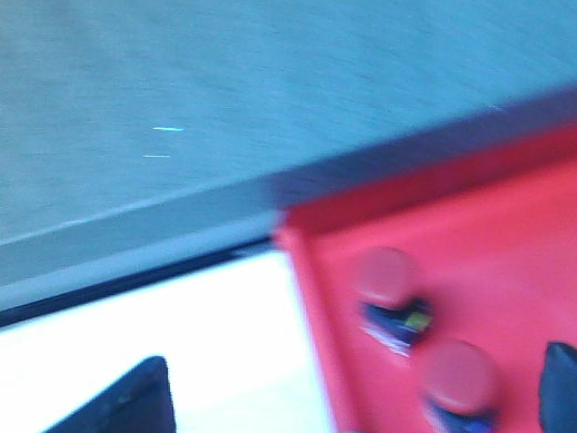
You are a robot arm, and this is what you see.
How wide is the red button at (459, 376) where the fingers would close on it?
I'd estimate 0.039 m.
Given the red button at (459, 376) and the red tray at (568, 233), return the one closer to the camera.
Going with the red button.
